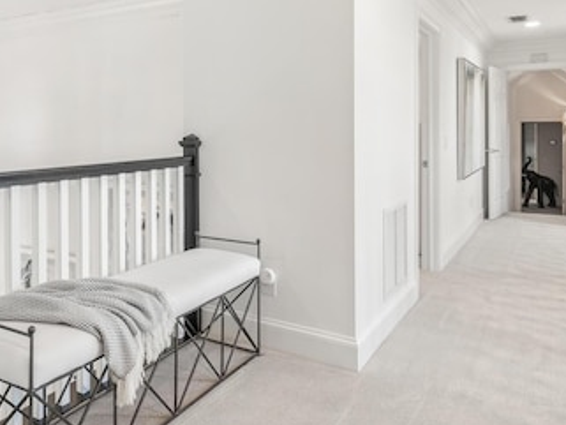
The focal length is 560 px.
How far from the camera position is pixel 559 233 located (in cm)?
658

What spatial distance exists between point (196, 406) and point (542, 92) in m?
9.82

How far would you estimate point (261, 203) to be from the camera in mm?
3077

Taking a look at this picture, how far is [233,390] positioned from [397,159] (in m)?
1.76

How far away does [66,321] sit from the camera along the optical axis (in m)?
1.80

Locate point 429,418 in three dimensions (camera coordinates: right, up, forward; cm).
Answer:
(58, -83, 247)

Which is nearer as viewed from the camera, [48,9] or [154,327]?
[154,327]

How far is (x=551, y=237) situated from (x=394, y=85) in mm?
3731

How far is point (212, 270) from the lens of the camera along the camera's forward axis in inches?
101

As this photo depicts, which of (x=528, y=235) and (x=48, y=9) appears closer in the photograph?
(x=48, y=9)

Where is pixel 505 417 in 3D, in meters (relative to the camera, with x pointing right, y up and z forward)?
(0.89, -0.82, 2.50)

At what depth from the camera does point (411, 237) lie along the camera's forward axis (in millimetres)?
3902

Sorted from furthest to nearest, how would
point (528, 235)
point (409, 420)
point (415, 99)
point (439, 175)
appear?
point (528, 235)
point (439, 175)
point (415, 99)
point (409, 420)

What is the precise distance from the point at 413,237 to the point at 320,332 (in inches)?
49.5

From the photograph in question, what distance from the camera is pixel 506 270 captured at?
492 centimetres

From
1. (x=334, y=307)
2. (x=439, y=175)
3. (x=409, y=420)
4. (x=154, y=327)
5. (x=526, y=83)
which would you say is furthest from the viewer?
(x=526, y=83)

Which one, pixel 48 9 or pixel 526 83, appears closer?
pixel 48 9

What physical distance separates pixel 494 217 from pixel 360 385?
560 cm

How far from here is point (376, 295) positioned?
322 centimetres

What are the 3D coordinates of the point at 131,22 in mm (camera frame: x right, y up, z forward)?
(-1382, 1736, 4819)

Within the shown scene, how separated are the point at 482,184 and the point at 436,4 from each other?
3.41 m

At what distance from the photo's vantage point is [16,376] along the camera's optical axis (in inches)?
64.2

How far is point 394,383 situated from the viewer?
2.78 metres
